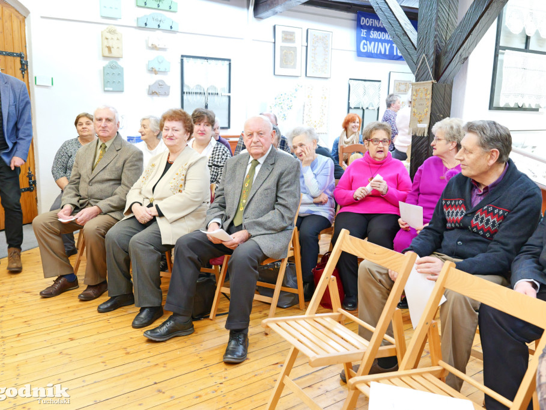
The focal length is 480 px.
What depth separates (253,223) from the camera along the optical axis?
10.1ft

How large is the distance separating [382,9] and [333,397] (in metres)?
3.71

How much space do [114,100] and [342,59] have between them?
4.10 m

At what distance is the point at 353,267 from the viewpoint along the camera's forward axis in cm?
352

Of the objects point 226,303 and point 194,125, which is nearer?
point 226,303

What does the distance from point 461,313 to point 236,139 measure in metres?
5.69

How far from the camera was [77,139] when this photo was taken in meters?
4.78

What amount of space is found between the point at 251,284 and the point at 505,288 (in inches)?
61.0

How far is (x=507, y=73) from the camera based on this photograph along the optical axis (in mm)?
4275

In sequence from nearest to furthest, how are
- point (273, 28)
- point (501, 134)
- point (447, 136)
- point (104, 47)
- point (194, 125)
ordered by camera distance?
point (501, 134)
point (447, 136)
point (194, 125)
point (104, 47)
point (273, 28)

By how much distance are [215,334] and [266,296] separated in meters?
0.51

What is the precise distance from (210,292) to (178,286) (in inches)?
17.3

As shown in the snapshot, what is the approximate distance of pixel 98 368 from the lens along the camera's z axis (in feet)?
8.61

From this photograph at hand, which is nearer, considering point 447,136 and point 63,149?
point 447,136

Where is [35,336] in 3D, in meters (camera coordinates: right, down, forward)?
(-1.51, 0.83, 3.01)

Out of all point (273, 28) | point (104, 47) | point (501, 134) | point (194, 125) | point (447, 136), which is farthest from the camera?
point (273, 28)

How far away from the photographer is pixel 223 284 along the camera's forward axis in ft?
11.3

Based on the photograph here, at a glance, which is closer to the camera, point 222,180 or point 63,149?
point 222,180

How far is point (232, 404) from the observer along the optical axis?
2.30m

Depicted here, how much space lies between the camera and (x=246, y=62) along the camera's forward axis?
7.38m

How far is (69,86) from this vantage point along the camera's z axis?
5913mm

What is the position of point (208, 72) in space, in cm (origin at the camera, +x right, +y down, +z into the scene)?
(-95, -195, 699)

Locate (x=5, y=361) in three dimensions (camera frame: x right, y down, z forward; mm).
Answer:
(-1524, 887, 2690)
